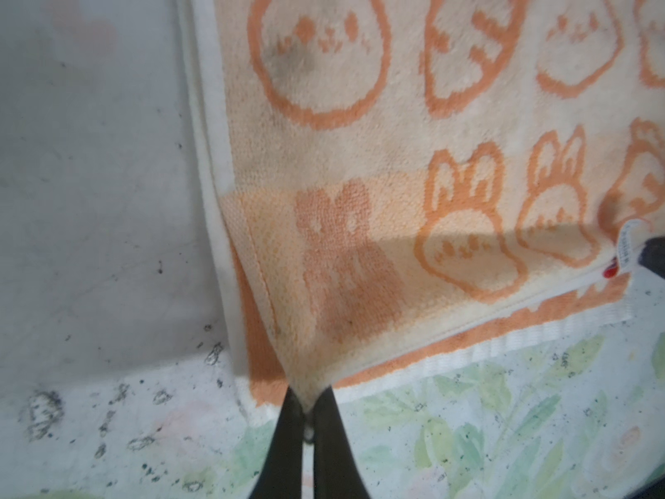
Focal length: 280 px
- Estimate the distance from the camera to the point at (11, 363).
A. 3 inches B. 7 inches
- A. 3 inches
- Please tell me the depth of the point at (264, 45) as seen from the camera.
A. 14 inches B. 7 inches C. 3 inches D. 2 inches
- C. 3 inches
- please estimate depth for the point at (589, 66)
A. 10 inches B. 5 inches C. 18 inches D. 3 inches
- B. 5 inches
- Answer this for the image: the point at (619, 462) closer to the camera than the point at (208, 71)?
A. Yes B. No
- B. No
